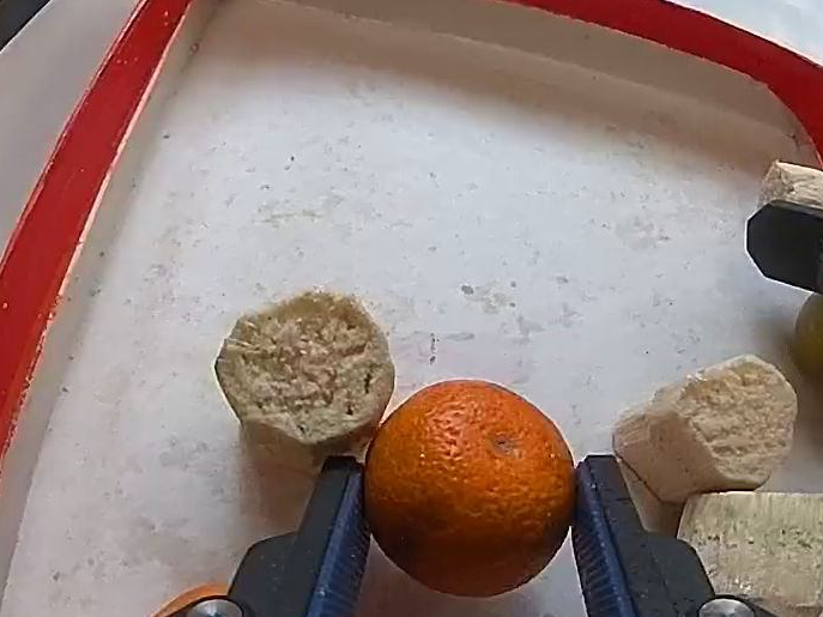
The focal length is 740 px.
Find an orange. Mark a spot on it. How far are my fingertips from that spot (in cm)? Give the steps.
Where the fingertips would meet: at (466, 479), depth ≈ 13.1 cm
Orange: at (472, 487), depth ≈ 10.7 cm
Forward = object depth − fingertip depth = 10.7 − 13.1 = -2.4 cm
Right of the fingertips ≈ 0.1 cm
Down from the fingertips ≈ -0.5 cm
Distance = √(forward² + right² + down²) = √((-2.4)² + 0.1² + (-0.5)²) = 2.5 cm
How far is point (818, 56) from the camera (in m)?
0.272
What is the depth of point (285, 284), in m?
0.161
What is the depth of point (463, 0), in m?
0.207
